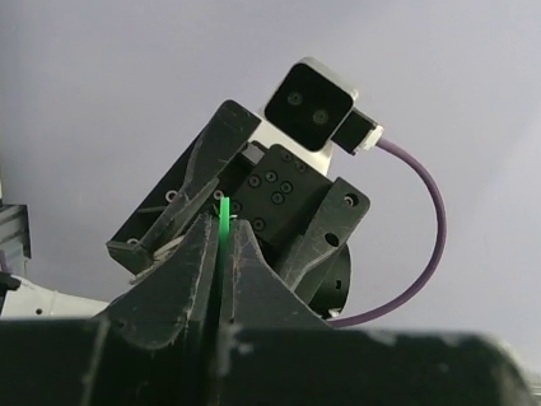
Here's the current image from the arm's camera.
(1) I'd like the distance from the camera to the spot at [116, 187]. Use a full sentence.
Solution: The spot at [116, 187] has a depth from the camera of 31.4 in.
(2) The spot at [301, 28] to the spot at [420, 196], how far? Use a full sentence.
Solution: Measured point to point, the spot at [301, 28] and the spot at [420, 196] are 12.4 in apart.
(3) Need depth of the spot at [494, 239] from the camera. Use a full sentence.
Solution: The camera depth at the spot at [494, 239] is 31.2 in.
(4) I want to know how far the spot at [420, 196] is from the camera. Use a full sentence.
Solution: The camera sees the spot at [420, 196] at a depth of 31.0 in.
